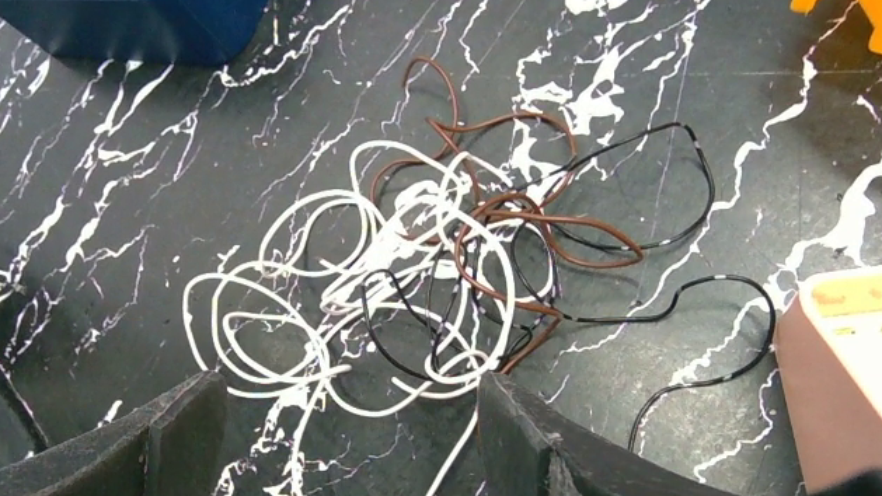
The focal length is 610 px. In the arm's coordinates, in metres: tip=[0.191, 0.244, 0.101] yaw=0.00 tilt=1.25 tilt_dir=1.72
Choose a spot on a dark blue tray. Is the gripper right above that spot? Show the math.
Dark blue tray: at (149, 16)
Spot straight below the gripper: (454, 432)
Gap right in the picture: about -0.133 m
Gap up in the picture: about 0.211 m
Picture right, in the arm's axes = (cos(yaw), sin(yaw)) = (cos(0.00), sin(0.00)) = (1.000, 0.000)
Picture up, in the arm's axes = (-sin(yaw), cos(yaw)) = (0.000, 1.000)
Move = gap right * picture right + gap up * picture up = -0.133 * (1.000, 0.000) + 0.211 * (0.000, 1.000) = (-0.133, 0.211) m
Goal = tip + move = (0.191, 0.244) + (-0.133, 0.211) = (0.058, 0.455) m
Distance to move = sqrt((-0.133)^2 + 0.211^2) = 0.249 m
Lined up (within 0.02 m)? 0.249 >= 0.02, so no
